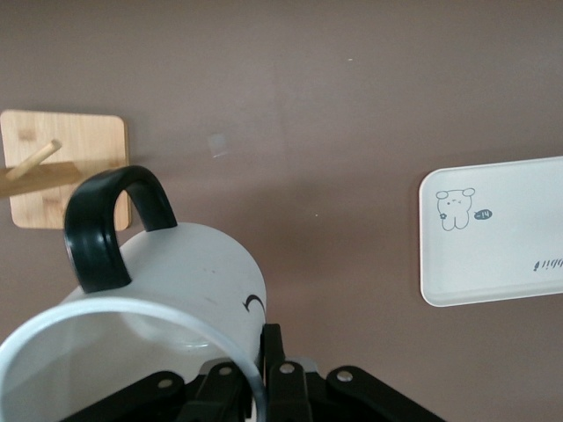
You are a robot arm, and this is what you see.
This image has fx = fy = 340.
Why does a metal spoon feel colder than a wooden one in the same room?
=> Metal conducts heat away from your hand faster than wood does.
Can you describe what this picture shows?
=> A black gripper is at a white cup with a black handle, with a wooden stand and a white tray with a small cartoon animal on it resting on a brownish surface.
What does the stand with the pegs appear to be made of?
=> It appears to be made of light-coloured wood.
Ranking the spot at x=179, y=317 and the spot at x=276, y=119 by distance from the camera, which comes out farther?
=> the spot at x=276, y=119
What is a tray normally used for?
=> A tray is normally used for carrying or holding things such as food and drinks.
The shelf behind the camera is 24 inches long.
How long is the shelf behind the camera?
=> 24 inches
